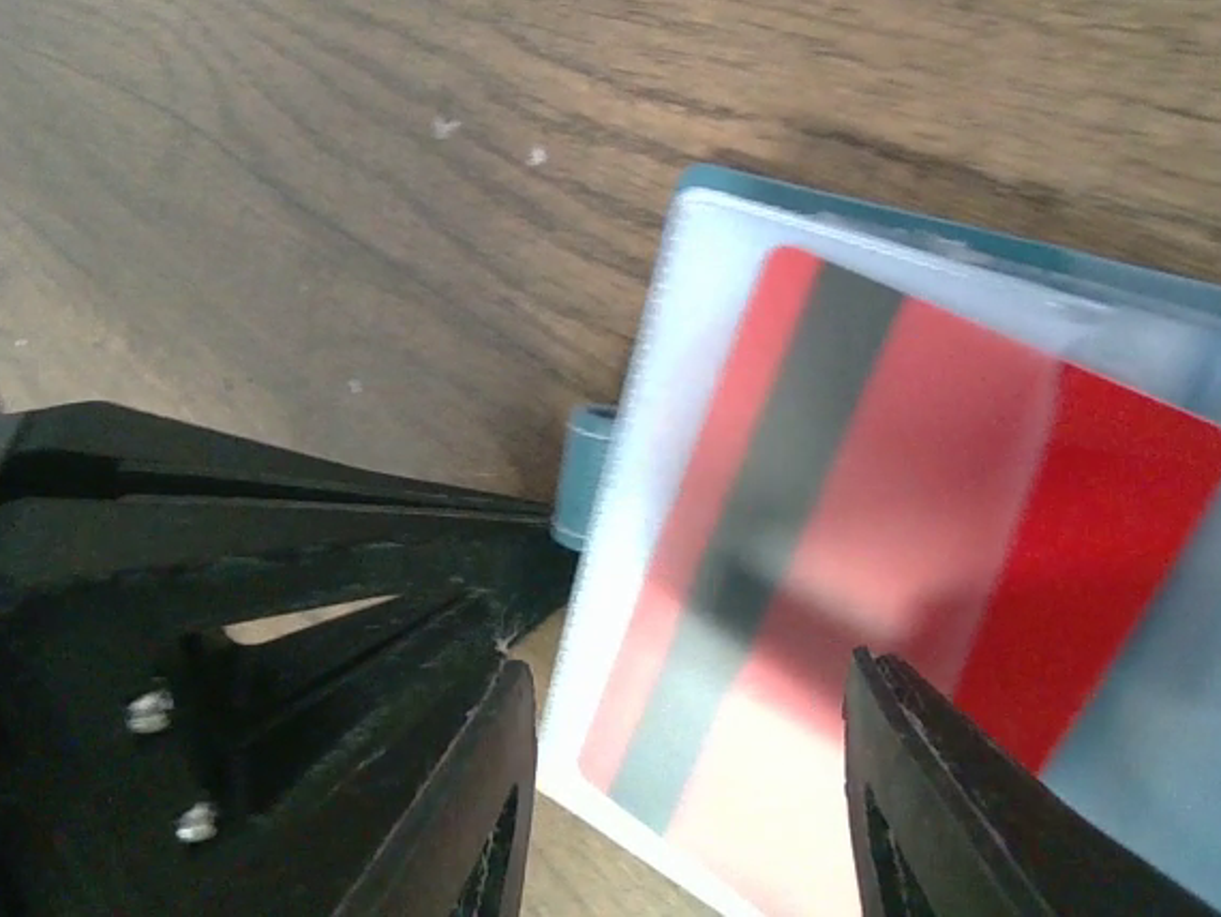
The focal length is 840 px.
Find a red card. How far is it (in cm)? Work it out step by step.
Location: (915, 487)
Edges: (663, 531), (1083, 706)
Apparent size = sqrt((1083 - 663)^2 + (706 - 531)^2) = 455 px
Actual size: about 5.3 cm
Distance = focal length * actual size / apparent size = 840 * 5.3 / 455 = 9.8 cm
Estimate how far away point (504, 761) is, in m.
0.089
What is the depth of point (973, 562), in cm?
9.3
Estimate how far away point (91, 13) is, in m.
0.270
